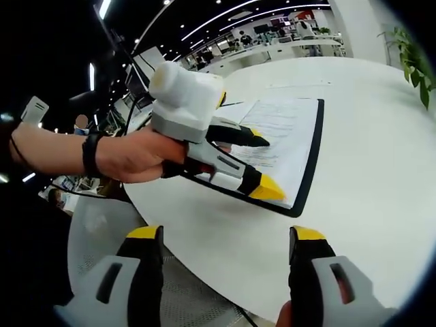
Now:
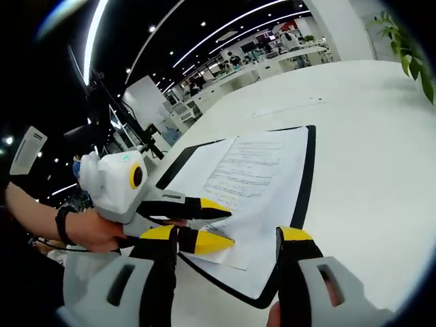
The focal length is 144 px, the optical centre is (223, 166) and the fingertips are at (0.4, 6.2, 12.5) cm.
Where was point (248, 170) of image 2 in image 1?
[271, 122]
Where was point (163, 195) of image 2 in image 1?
[221, 122]
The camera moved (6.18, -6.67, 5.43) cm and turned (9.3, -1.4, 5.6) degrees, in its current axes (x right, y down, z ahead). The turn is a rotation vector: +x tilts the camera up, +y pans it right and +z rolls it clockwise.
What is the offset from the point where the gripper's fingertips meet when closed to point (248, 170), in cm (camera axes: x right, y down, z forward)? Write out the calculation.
In image 1: (271, 122)
Lens distortion: too large to triangulate
Depth: about 25.8 cm
Right of the camera = (x - centre x) * depth / focal length = (248 - 223) * 25.8 / 144 = 4.5 cm
Down from the camera = (y - centre y) * depth / focal length = (170 - 166) * 25.8 / 144 = 0.7 cm
Offset = (right, down, depth) - fingertips = (4.5, 0.7, 25.8) - (0.4, 6.2, 12.5) = (4.1, -5.5, 13.3) cm
Would the fingertips close on that exact spot? no
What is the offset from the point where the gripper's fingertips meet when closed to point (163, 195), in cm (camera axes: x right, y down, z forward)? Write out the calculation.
In image 1: (221, 122)
Lens distortion: too large to triangulate
Depth: about 19.2 cm
Right of the camera: about -8.7 cm
Down from the camera: about 4.2 cm
Offset = (right, down, depth) - fingertips = (-8.7, 4.2, 19.2) - (0.4, 6.2, 12.5) = (-9.1, -2.0, 6.7) cm
Would the fingertips close on that exact spot? no
